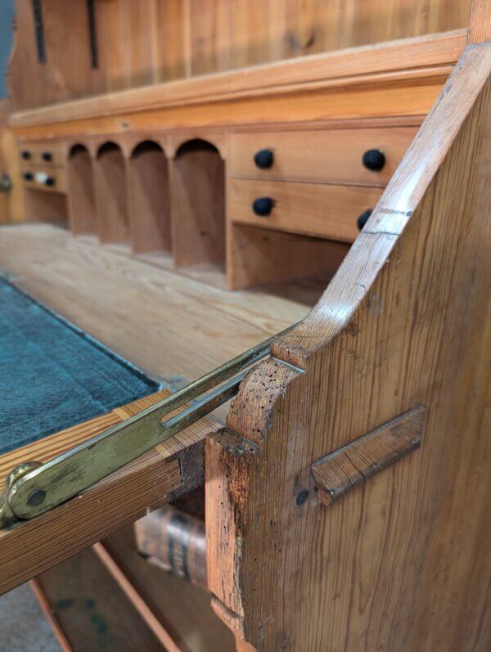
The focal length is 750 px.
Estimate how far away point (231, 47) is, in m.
1.462
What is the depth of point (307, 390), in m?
0.622
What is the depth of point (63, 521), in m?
0.588
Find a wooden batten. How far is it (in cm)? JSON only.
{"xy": [367, 456], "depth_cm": 68.8}
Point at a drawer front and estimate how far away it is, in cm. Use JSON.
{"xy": [321, 155], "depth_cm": 93.2}
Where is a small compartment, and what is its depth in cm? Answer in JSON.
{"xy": [199, 204], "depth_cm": 124.8}
